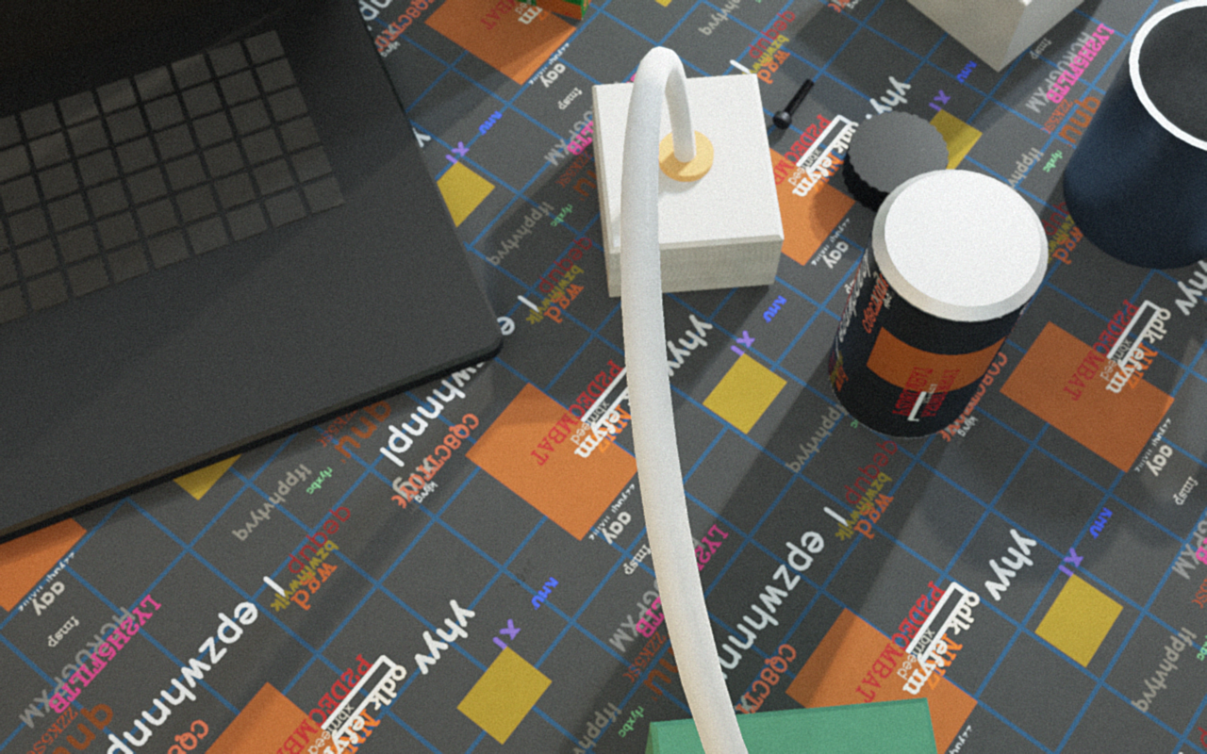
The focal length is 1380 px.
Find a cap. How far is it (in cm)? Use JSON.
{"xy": [890, 155], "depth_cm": 65.7}
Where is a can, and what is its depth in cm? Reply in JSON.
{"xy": [934, 301], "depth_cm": 50.7}
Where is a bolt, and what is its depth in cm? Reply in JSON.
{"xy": [785, 115], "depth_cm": 67.8}
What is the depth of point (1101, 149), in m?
0.62
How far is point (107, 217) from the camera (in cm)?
65.0
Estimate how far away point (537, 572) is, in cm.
58.9
